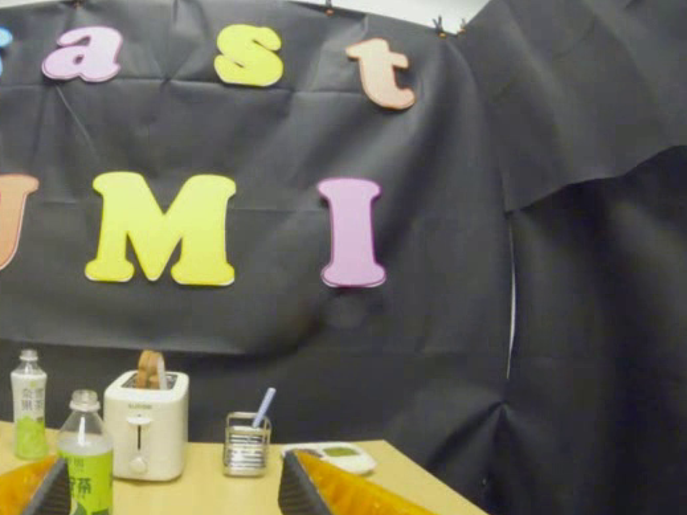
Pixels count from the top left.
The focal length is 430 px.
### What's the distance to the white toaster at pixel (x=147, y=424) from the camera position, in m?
0.527 meters

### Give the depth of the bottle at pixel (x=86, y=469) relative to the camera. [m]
0.317 meters

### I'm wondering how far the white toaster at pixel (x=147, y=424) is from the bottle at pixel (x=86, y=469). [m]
0.215 meters

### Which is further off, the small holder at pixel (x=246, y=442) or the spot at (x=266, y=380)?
the spot at (x=266, y=380)

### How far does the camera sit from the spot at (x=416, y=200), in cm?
101.5 centimeters

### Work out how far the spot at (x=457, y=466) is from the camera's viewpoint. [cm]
90.6 centimeters

